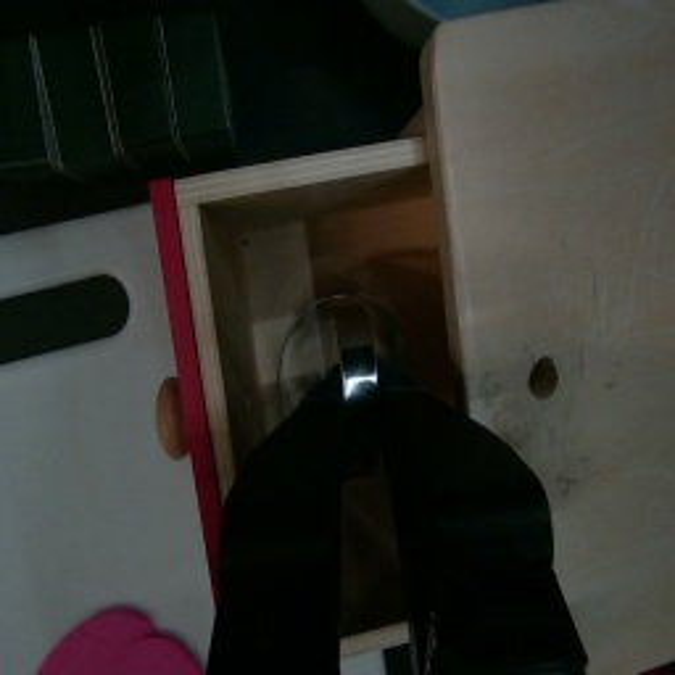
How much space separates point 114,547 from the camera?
0.664 feet

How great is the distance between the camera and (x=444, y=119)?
0.353 ft

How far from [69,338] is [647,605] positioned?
0.787ft

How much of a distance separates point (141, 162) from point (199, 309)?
0.092 m

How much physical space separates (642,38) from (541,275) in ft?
0.187

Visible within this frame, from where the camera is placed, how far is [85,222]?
7.69 inches

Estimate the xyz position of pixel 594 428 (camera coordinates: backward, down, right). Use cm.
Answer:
(-11.7, 1.9, 7.4)

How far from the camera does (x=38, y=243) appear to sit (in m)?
0.193

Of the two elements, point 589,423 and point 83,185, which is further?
point 83,185

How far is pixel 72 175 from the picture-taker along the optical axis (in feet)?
0.556

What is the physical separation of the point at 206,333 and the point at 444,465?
0.068 meters

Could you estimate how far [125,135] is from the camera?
162 millimetres

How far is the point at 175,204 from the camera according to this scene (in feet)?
0.363

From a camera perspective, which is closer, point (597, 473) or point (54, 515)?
point (597, 473)

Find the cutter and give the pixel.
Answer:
(338, 352)

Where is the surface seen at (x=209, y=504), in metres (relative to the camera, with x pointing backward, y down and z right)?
(-0.116, 0.035, -0.035)

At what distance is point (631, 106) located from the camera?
11.4 cm
